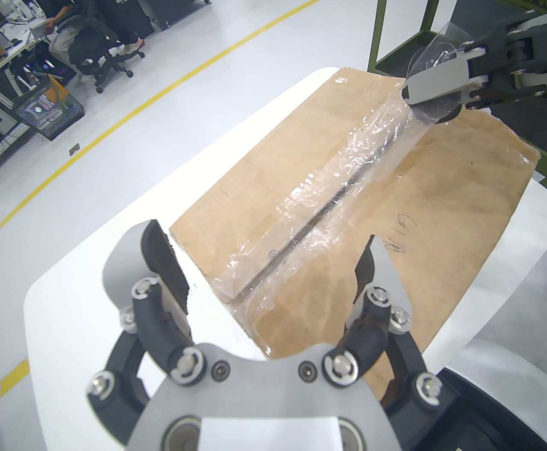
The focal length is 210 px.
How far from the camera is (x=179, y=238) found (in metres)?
0.219

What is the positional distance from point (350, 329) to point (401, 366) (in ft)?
0.076

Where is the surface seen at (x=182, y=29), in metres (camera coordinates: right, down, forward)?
(-1.024, -2.423, 2.335)

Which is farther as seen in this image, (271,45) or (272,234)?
(271,45)

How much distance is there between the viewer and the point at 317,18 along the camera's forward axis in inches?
72.63

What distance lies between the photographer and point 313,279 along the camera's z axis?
0.170 meters

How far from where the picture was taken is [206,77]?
1767mm

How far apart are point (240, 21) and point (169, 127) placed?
1647mm

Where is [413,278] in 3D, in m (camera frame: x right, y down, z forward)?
(0.117, 0.041, 0.158)

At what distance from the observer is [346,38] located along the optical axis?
1.606 m

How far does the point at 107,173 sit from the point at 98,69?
1541 mm

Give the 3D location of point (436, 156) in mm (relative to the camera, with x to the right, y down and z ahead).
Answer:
(166, -69, 191)

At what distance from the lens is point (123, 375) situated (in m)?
0.066

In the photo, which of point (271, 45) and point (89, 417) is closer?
point (89, 417)

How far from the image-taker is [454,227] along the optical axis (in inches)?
6.49

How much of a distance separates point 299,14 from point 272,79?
1118mm

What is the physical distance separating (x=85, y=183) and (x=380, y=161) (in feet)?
6.714

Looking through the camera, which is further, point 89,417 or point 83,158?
point 83,158

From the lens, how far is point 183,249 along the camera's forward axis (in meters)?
0.215

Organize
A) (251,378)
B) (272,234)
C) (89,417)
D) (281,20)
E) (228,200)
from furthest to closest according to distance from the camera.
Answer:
(281,20)
(89,417)
(228,200)
(272,234)
(251,378)

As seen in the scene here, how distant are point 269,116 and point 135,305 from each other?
52.0cm

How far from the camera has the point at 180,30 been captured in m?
2.335

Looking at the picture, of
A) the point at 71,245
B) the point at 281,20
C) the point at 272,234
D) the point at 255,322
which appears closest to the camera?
the point at 255,322
